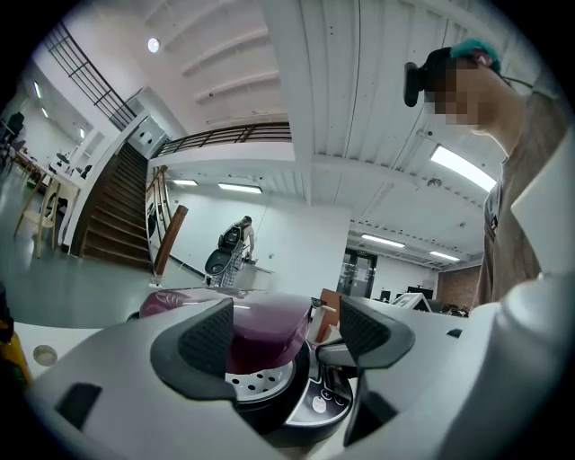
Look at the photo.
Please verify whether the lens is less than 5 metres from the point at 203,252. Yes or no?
yes
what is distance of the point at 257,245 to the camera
2.95 metres
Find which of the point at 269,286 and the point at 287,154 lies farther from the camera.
the point at 269,286
